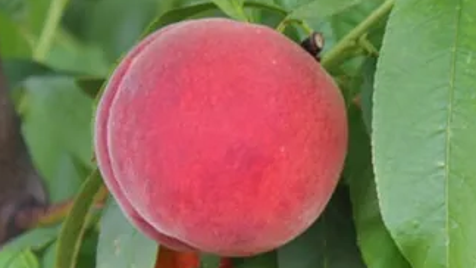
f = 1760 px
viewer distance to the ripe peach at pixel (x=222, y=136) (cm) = 49.9
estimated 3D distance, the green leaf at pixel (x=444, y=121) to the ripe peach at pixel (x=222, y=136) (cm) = 7.4
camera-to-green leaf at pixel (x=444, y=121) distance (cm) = 45.5
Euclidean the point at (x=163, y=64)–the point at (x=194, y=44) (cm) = 1.0
